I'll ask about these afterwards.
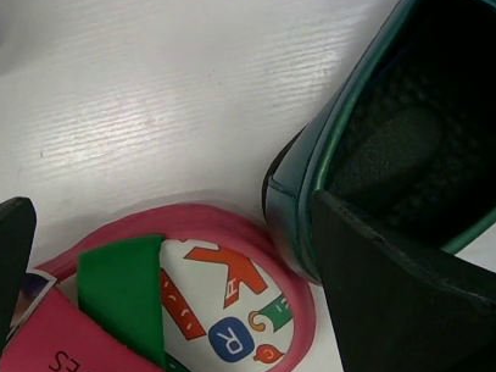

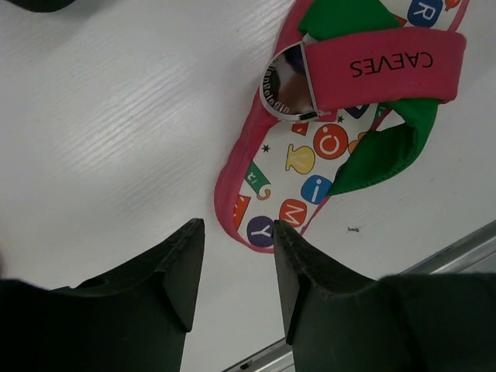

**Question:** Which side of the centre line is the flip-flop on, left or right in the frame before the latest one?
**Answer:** Left.

